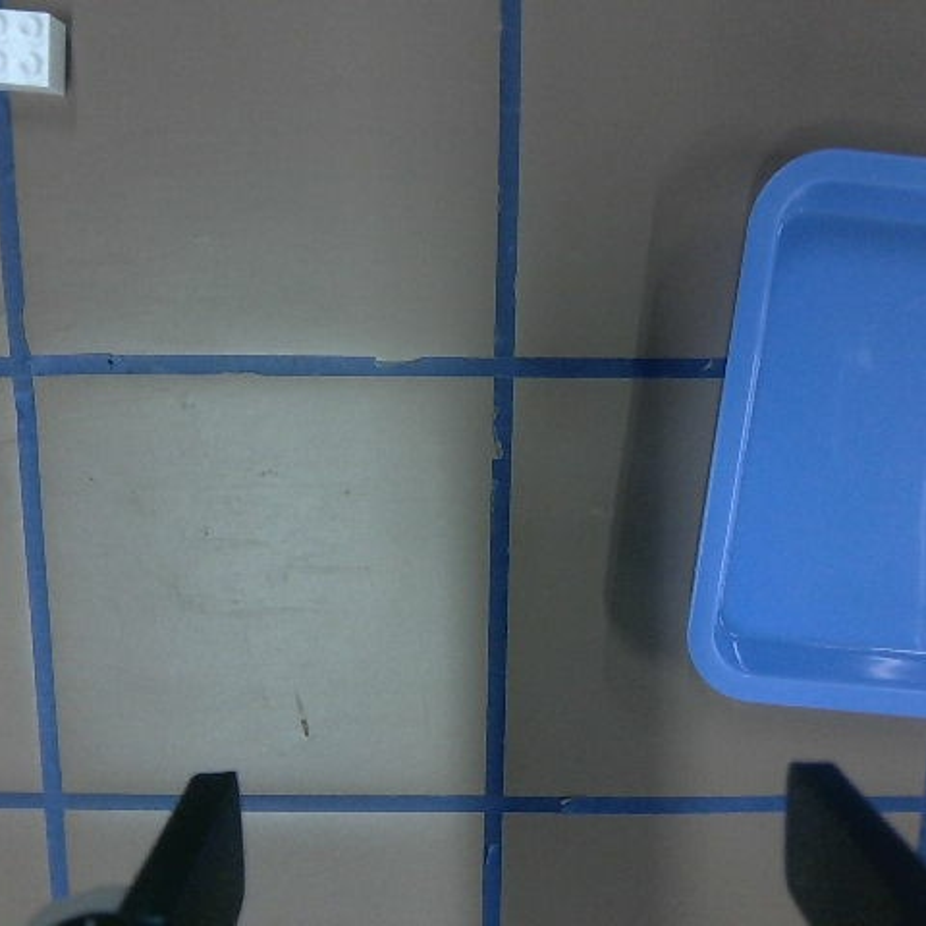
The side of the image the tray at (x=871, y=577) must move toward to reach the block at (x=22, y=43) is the left.
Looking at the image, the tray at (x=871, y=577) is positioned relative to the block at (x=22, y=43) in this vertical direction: down.
